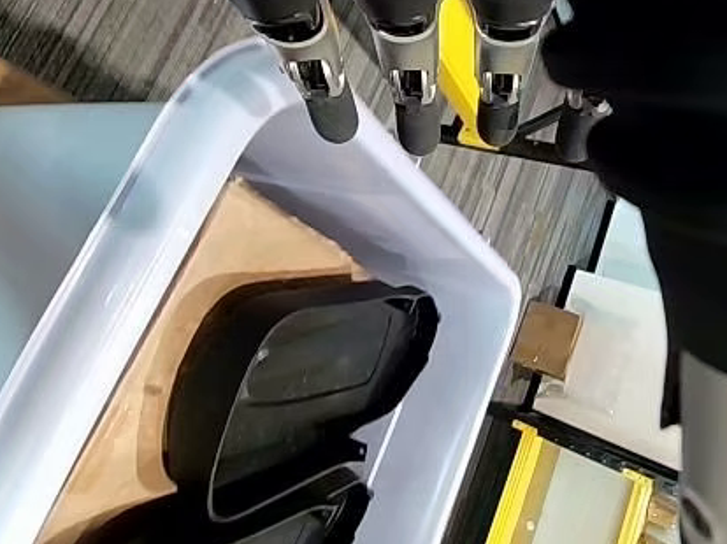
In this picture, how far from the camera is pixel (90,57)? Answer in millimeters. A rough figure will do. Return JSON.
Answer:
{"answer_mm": 699}
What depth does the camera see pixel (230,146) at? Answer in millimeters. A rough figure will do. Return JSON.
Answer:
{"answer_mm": 231}
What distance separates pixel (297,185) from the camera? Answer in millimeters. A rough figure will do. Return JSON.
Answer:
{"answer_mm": 396}
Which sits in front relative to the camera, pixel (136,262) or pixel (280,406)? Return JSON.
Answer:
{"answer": "pixel (136,262)"}
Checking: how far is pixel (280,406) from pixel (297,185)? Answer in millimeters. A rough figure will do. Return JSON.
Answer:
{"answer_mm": 152}
